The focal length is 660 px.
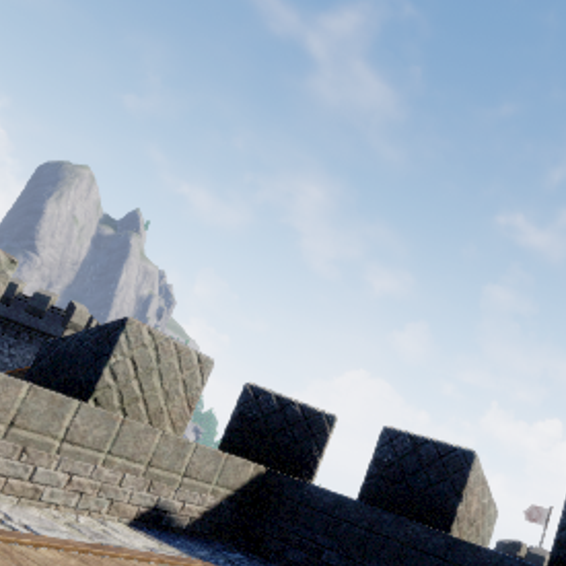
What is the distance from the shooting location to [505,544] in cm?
4391

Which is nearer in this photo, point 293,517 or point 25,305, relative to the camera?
point 293,517

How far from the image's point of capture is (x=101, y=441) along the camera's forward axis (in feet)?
22.8

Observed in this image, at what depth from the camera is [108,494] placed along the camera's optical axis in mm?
7062

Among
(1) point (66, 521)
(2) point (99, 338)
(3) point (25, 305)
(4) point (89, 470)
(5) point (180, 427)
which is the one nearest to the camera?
(1) point (66, 521)

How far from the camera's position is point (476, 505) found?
24.1 feet

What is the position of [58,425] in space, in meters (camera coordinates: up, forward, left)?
(-1.38, 6.62, 2.01)

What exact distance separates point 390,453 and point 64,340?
391cm

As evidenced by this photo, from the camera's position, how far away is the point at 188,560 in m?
6.05

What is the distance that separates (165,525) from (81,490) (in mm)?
1209

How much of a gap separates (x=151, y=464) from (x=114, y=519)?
25.6 inches

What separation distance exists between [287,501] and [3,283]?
4060 mm

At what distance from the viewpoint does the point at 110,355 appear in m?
7.28

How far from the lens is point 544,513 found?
49.3m

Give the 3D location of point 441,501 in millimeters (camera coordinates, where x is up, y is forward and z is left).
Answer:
(-2547, 7201, -1837)

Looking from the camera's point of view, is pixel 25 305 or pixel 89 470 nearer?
pixel 89 470

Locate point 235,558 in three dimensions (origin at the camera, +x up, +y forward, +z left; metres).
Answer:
(-3.09, 7.28, 0.48)

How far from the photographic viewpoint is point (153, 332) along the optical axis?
7.60 metres

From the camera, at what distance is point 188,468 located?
774 centimetres

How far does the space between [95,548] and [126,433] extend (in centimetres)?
188

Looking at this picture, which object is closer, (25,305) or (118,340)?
(118,340)

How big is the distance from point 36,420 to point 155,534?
181cm

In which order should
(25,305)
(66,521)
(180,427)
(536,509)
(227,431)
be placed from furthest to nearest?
(25,305) → (536,509) → (227,431) → (180,427) → (66,521)
